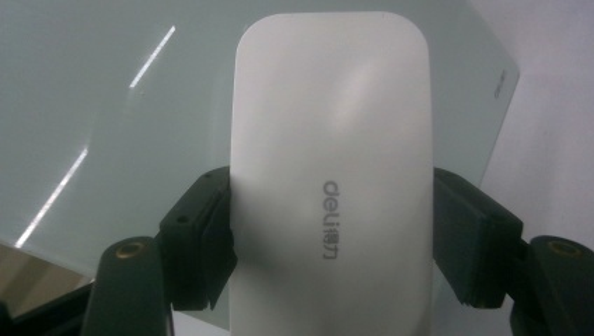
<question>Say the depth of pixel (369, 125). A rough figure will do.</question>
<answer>9 cm</answer>
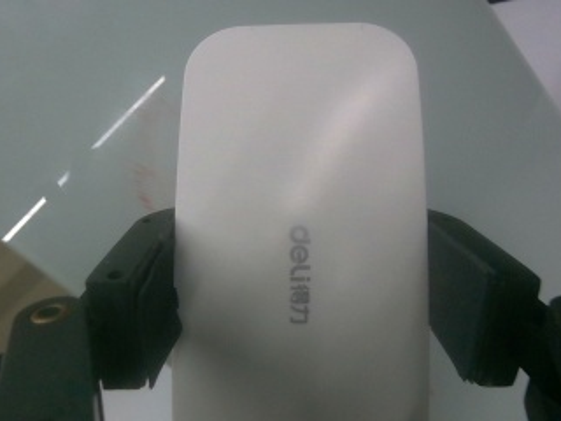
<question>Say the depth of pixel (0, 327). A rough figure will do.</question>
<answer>117 cm</answer>
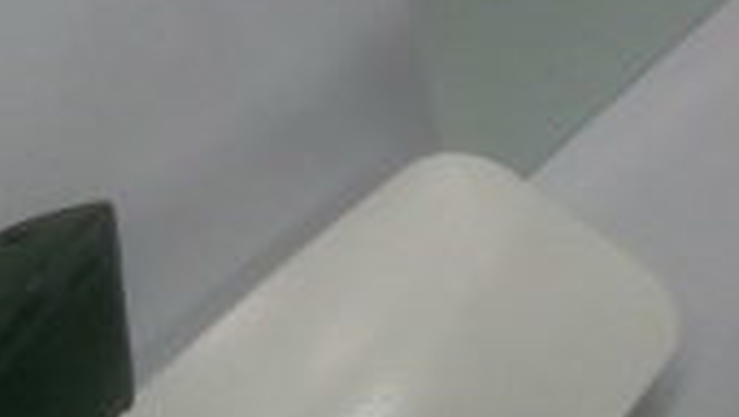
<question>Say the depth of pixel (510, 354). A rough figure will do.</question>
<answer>19 cm</answer>
